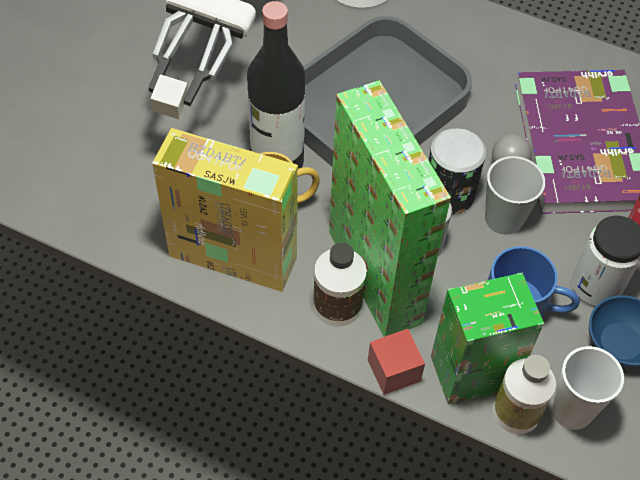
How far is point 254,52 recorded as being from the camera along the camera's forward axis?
5.347 feet

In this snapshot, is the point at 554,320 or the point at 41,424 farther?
the point at 41,424

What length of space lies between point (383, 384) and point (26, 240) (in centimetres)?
54.1

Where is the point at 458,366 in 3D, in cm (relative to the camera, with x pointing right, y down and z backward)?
(16.3, 14.9, -123.0)

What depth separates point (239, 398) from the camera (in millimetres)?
1966

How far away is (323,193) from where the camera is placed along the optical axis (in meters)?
1.489

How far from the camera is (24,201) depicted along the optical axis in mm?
1469

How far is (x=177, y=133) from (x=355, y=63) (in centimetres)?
44.0

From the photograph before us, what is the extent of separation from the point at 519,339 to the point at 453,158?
29.4cm

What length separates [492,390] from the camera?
4.326 feet

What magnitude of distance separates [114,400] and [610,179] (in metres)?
1.006

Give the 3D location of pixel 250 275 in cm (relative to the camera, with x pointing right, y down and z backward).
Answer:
(-9.2, 4.7, -139.2)

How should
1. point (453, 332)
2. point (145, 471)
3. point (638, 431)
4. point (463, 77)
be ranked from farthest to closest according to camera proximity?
point (145, 471) > point (463, 77) > point (638, 431) > point (453, 332)

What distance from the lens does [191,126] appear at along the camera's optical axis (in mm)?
1548

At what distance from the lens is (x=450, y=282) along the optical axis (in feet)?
4.641

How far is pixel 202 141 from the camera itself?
4.150 ft

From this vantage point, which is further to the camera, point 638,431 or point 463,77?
point 463,77
